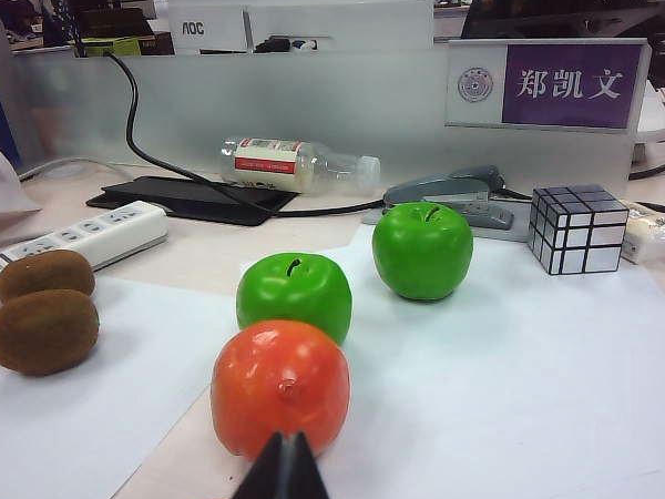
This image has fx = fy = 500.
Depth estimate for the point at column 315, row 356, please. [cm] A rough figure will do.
26 cm.
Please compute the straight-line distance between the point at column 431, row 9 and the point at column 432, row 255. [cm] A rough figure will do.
42 cm.
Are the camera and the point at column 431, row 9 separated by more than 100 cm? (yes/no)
No.
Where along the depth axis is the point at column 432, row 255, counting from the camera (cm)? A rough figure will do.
38 cm.
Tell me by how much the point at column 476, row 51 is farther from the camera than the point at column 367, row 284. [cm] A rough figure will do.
8 cm.
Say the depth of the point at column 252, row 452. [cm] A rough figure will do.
25 cm.
